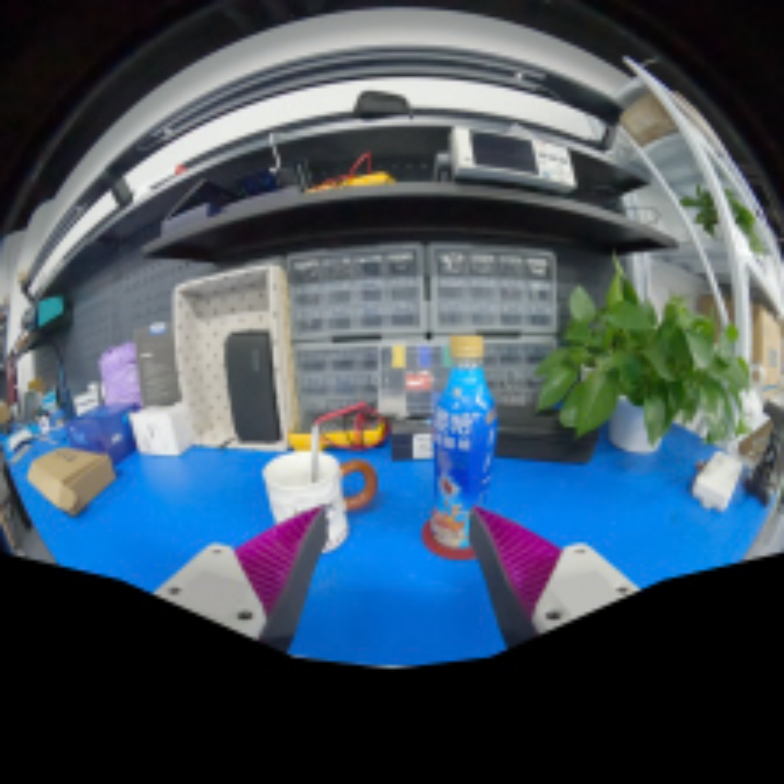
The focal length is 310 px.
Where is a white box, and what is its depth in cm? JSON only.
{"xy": [155, 428], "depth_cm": 49.4}
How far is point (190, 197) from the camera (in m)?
0.463
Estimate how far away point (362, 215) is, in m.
0.520
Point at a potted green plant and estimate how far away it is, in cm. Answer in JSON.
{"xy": [631, 365], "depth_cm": 33.6}
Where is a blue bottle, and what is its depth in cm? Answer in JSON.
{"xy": [463, 421], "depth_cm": 25.0}
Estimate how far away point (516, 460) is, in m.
0.483
